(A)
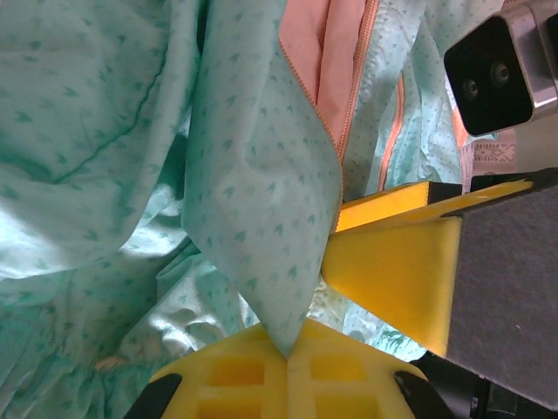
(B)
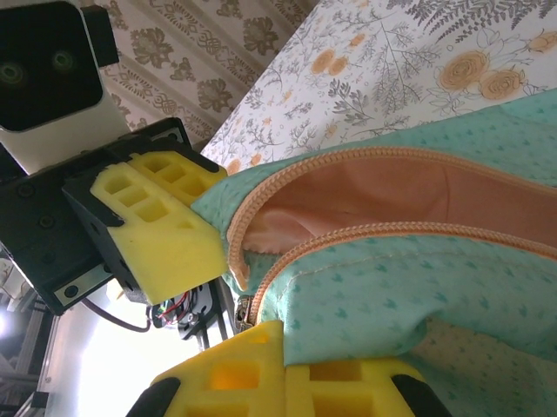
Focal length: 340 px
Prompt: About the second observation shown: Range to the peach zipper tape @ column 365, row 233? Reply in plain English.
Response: In camera coordinates, the peach zipper tape @ column 365, row 233 has a depth of 8.3 centimetres.

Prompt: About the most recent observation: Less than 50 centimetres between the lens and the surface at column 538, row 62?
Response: yes

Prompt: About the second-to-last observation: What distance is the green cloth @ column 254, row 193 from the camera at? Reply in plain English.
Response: In camera coordinates, the green cloth @ column 254, row 193 has a depth of 7.7 centimetres.

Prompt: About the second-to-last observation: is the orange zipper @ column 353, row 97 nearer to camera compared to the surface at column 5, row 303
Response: no

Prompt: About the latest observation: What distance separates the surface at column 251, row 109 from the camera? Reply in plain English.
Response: Looking through the camera, the surface at column 251, row 109 is about 55.8 centimetres away.

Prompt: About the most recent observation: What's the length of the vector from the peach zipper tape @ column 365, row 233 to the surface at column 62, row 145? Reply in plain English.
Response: The surface at column 62, row 145 lies at a distance from the peach zipper tape @ column 365, row 233 of about 13.5 centimetres.

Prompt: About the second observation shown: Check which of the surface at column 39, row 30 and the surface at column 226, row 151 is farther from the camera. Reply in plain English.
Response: Of the surface at column 39, row 30 and the surface at column 226, row 151, the more remote from the camera is the surface at column 226, row 151.

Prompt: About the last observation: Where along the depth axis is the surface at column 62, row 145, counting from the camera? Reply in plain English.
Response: Seen from the camera, the surface at column 62, row 145 lies at a depth of 14.5 centimetres.

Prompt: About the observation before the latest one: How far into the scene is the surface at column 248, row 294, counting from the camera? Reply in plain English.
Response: The distance from the camera to the surface at column 248, row 294 is 7.7 centimetres.

